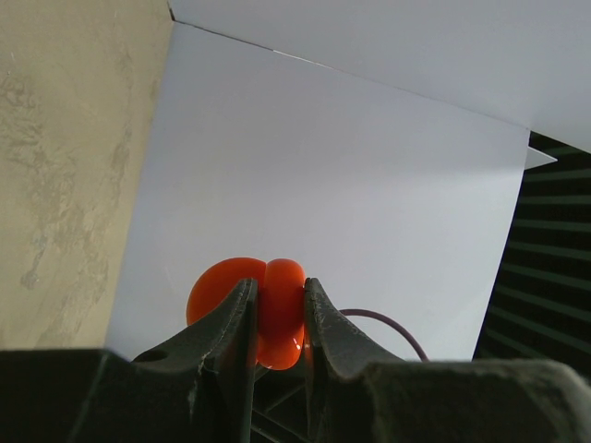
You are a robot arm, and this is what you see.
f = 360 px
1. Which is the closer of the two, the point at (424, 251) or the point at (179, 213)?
That's the point at (179, 213).
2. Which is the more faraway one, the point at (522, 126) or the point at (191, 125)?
My answer is the point at (522, 126).
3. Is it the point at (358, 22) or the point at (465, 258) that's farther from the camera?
The point at (465, 258), it's more distant.
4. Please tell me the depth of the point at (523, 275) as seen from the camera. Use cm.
That's 221.7 cm.
